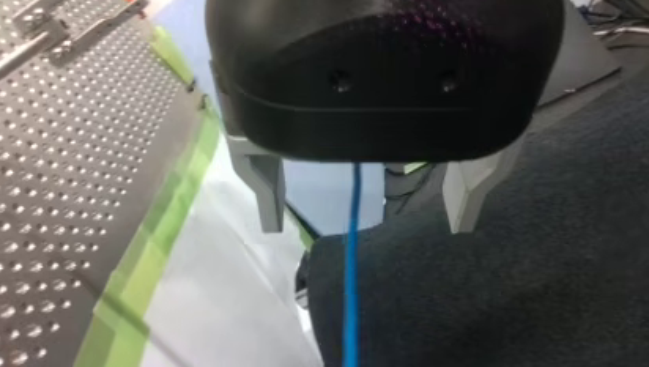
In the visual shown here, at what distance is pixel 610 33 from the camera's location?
3.998 ft

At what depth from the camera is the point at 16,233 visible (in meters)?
0.32

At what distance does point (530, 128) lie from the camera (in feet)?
3.74

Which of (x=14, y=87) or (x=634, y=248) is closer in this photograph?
(x=14, y=87)

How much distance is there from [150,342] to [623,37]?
1.29 metres

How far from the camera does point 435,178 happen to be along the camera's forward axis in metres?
1.18

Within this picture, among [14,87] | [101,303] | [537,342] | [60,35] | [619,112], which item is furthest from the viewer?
[619,112]

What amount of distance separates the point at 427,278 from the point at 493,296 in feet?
0.32

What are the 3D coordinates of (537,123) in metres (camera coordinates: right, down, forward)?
(0.505, -0.142, 1.134)

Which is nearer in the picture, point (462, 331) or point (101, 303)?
point (101, 303)

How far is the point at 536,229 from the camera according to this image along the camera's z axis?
2.244 feet

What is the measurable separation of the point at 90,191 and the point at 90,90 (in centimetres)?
12.7

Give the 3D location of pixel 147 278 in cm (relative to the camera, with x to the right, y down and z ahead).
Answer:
(-15.3, 8.1, 41.4)

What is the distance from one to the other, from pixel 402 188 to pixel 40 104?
938mm

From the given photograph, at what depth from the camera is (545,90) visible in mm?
1167

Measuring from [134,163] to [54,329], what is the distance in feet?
0.69

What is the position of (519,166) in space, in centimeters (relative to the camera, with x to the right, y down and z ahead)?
(31.7, -2.8, 77.8)

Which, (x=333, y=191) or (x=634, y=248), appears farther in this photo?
(x=333, y=191)

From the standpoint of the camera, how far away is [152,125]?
553 millimetres

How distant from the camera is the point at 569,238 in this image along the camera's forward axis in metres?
0.66

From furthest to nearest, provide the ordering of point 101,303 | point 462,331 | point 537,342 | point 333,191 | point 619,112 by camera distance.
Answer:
point 333,191 → point 619,112 → point 462,331 → point 537,342 → point 101,303

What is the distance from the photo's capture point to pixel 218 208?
0.61 m

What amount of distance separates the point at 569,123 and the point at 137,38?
675 mm
